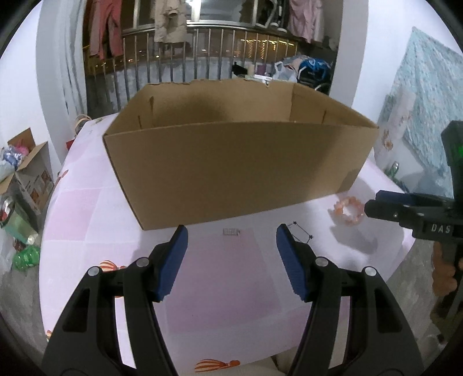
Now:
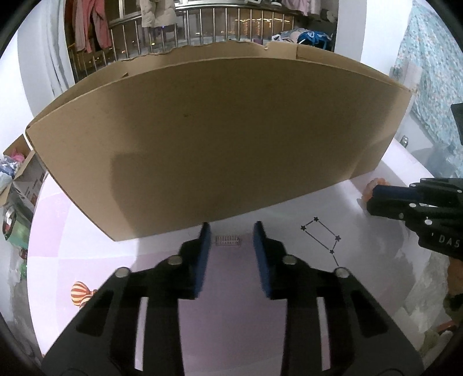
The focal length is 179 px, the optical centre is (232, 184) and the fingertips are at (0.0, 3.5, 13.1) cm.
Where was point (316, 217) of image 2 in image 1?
[295, 221]
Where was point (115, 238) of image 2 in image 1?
[144, 228]
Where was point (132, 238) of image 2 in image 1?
[158, 228]
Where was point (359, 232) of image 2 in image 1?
[328, 234]
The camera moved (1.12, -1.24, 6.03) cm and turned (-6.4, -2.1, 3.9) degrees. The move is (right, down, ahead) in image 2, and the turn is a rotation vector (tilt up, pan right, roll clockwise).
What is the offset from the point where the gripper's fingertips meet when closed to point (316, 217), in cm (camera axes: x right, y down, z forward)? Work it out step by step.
In image 1: (295, 221)
Lens distortion: small
Corrected for the turn = (295, 221) rotated by (6.4, 2.1, -3.9) degrees = (303, 196)
Shift in y = 196 − 217 = -21 px
Pixels from centre = 196 − 184 = 12 px
Depth = (focal length × move down − pixels from centre × move ahead) ÷ shift = (179 × (-1.24) − 12 × 6.03) ÷ (-21) = (-221.96 − 72.36) ÷ (-21) = -294.32 ÷ (-21) = 14.0 cm
Right of the camera ≈ 7.2 cm
Down from the camera ≈ 2.8 cm
From the fingertips = (right, down, depth) − fingertips = (7.2, 2.8, 14.0) − (0.0, 3.5, 13.1) = (7.2, -0.7, 0.9) cm
Is that point where the fingertips would close? no
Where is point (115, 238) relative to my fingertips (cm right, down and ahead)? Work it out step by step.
In image 1: (144, 228)
Lens distortion: too large to triangulate
Depth ≈ 12.2 cm
Right of the camera ≈ -9.9 cm
Down from the camera ≈ 4.6 cm
From the fingertips = (right, down, depth) − fingertips = (-9.9, 4.6, 12.2) − (0.0, 3.5, 13.1) = (-9.9, 1.1, -0.9) cm
Is that point where the fingertips would close? no
